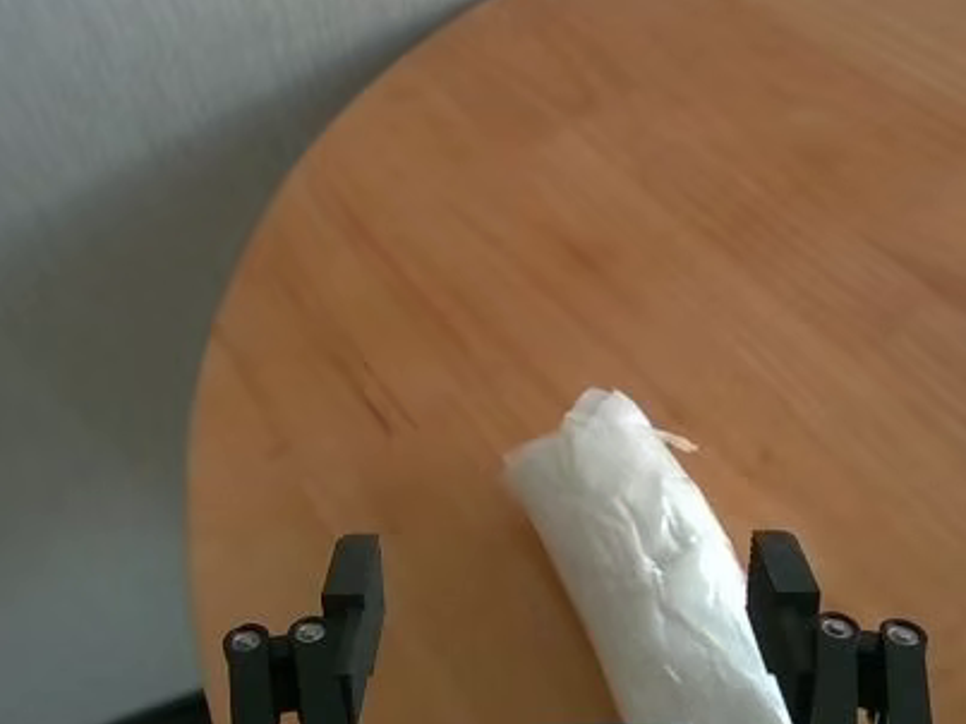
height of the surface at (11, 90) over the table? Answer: 0.7 in.
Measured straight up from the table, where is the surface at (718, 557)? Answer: 1.7 in.
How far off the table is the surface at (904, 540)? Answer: 0.0 in.
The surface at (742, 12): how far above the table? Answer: 0.0 in.
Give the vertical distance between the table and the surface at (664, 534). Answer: 1.8 in.
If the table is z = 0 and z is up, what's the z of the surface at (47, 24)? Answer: 1.8 in.
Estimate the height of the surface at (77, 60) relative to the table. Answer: 0.9 in.
